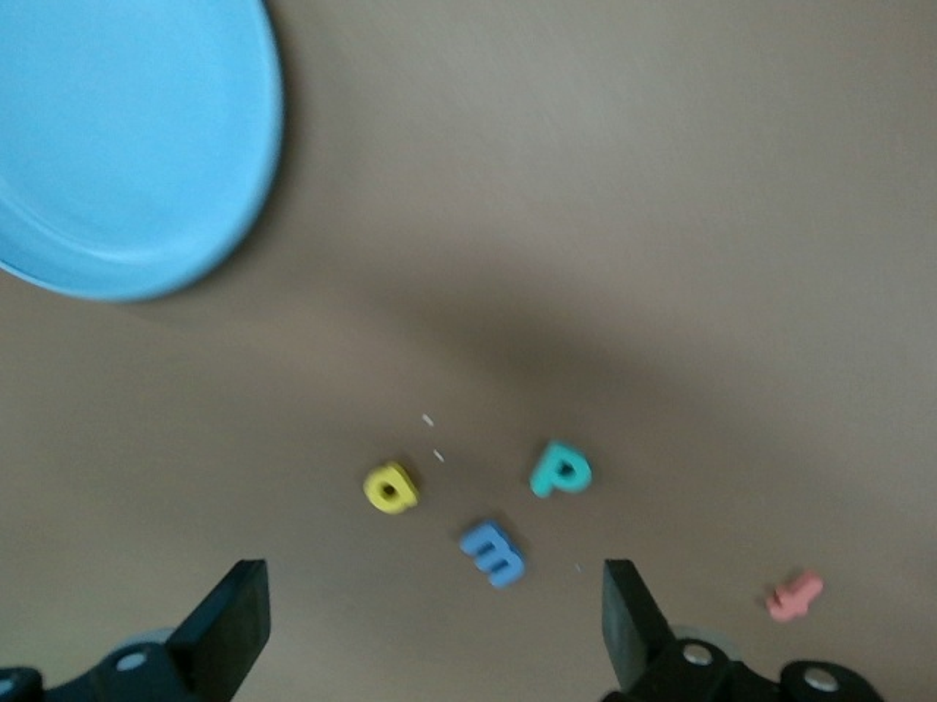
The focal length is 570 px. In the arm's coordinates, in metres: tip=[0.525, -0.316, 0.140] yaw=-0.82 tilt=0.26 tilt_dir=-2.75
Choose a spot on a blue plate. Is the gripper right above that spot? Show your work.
Blue plate: pixel (141, 106)
Spot straight below the gripper: (478, 382)
Offset right in the picture ~ -0.158 m
Offset up in the picture ~ 0.142 m
Picture right, in the arm's axes = (cos(yaw), sin(yaw)) = (cos(-0.82), sin(-0.82)) = (0.682, -0.731)
Picture up, in the arm's axes = (-sin(yaw), cos(yaw)) = (0.731, 0.682)
Move = offset right * picture right + offset up * picture up = -0.158 * (0.682, -0.731) + 0.142 * (0.731, 0.682) = (-0.004, 0.212) m
Target = tip + move = (0.525, -0.316) + (-0.004, 0.212) = (0.521, -0.104) m
Distance to move = sqrt((-0.004)**2 + 0.212**2) = 0.212 m
Lined up (within 0.02 m)? 0.212 >= 0.02, so no
